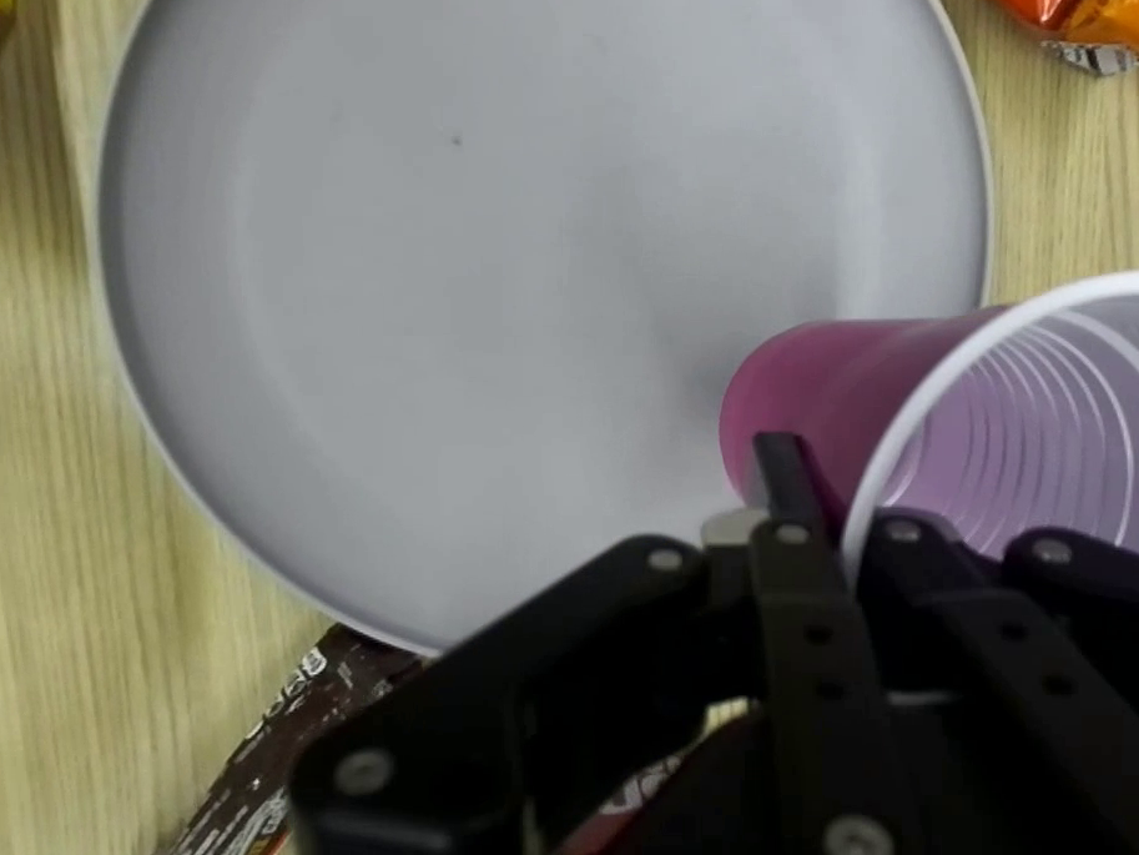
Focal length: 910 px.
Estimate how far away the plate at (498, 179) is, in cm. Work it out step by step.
True span: about 26.1 cm
Opposite edges: (105, 303), (977, 303)
Apparent span = 977 - 105 = 872 px
Depth = focal length * true span / apparent span = 910 * 26.1 / 872 = 27.2 cm
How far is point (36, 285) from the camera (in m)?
0.278
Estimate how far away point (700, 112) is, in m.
0.280
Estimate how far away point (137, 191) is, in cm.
26.6
